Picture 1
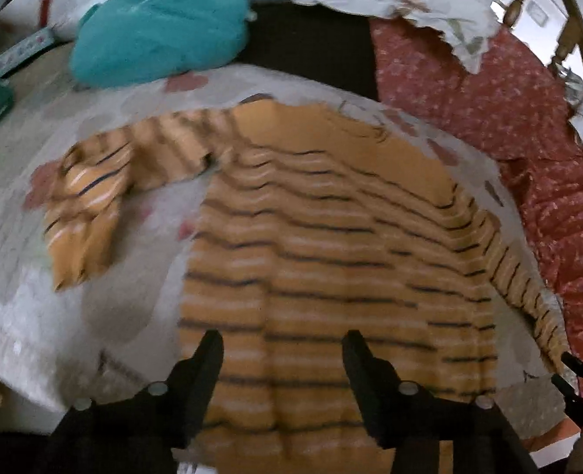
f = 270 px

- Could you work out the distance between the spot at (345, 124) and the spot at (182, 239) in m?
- ~0.341 meters
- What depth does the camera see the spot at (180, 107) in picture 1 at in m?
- ~0.390 meters
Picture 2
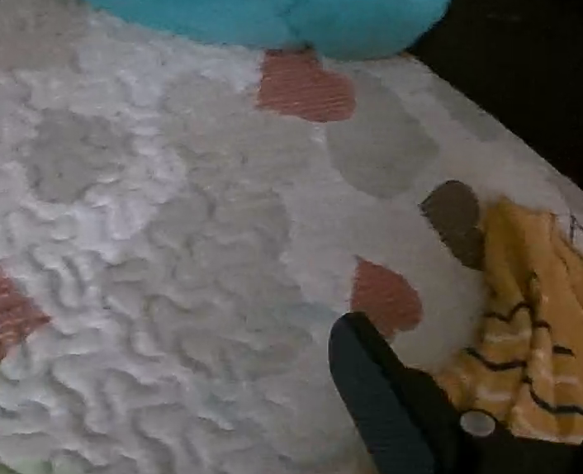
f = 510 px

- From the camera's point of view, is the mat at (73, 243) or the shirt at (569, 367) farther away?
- the shirt
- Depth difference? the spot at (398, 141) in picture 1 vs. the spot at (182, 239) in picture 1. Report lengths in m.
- ~0.209 meters
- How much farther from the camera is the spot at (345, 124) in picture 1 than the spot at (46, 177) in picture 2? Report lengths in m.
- 0.192 meters
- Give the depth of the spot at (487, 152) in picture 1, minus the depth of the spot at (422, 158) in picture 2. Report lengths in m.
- 0.212 meters
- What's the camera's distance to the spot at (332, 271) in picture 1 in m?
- ~0.262 meters
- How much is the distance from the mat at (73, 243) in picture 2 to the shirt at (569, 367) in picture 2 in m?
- ~0.336 meters
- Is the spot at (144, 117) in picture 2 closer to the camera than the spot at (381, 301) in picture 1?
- no
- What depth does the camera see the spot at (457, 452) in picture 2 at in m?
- ~0.079 meters
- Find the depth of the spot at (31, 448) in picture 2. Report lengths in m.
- ~0.178 meters
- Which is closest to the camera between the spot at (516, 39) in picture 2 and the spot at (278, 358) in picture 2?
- the spot at (278, 358) in picture 2
